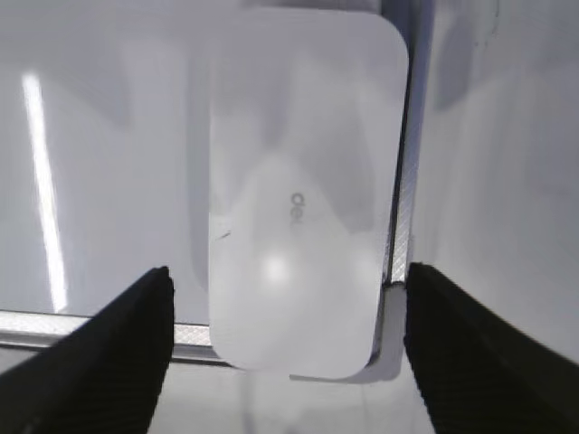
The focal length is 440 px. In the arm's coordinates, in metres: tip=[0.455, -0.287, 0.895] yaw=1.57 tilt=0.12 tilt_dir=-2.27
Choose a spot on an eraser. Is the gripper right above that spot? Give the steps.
Eraser: pixel (302, 190)
Spot straight below the gripper: (296, 230)
Error right in the picture: about 0.002 m
Error up in the picture: about 0.015 m
Picture right, in the arm's axes = (cos(yaw), sin(yaw)) = (cos(1.57), sin(1.57)) = (0.001, 1.000)
Picture up, in the arm's axes = (-sin(yaw), cos(yaw)) = (-1.000, 0.001)
Move = error right * picture right + error up * picture up = 0.002 * (0.001, 1.000) + 0.015 * (-1.000, 0.001) = (-0.015, 0.002) m
Target = tip + move = (0.455, -0.287) + (-0.015, 0.002) = (0.440, -0.285) m
Length of the move = sqrt((-0.015)^2 + 0.002^2) = 0.015 m
Lined up (within 0.02 m)? 0.015 < 0.02, so yes
